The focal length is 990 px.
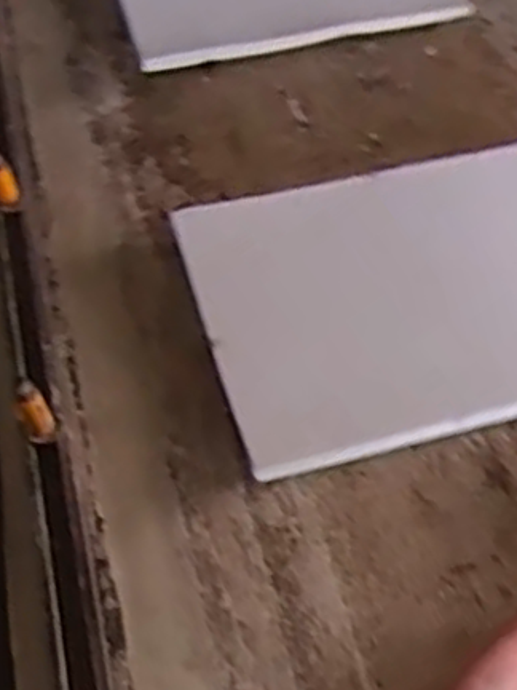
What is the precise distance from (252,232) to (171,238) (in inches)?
2.51

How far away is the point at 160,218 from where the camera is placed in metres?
0.725

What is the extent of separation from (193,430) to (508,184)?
0.272m

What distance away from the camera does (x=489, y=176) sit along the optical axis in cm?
68.5

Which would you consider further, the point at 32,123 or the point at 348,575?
the point at 32,123

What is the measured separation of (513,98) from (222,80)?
0.748 ft

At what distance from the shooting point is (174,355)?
64.5cm

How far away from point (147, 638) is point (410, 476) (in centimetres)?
17.8

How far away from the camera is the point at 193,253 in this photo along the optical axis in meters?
0.690

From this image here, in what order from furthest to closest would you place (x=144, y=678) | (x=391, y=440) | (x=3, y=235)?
(x=3, y=235), (x=391, y=440), (x=144, y=678)

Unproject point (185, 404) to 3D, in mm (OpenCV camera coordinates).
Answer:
(-45, 38, 625)

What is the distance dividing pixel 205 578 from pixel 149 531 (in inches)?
1.86

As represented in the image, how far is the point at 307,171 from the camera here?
73.5cm

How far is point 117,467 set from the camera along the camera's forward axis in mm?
609

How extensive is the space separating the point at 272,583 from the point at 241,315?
0.185 meters

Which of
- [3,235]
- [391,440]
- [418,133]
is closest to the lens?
[391,440]

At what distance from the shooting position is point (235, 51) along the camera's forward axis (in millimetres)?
820

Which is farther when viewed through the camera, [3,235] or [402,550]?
[3,235]

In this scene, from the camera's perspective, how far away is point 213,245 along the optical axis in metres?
0.690

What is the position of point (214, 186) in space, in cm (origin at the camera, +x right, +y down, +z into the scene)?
(-3.1, -11.4, 73.2)

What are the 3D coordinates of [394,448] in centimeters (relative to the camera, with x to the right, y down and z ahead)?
(8.2, 6.2, 59.2)

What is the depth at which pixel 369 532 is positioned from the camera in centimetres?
56.4

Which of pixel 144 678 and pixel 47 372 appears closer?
pixel 144 678
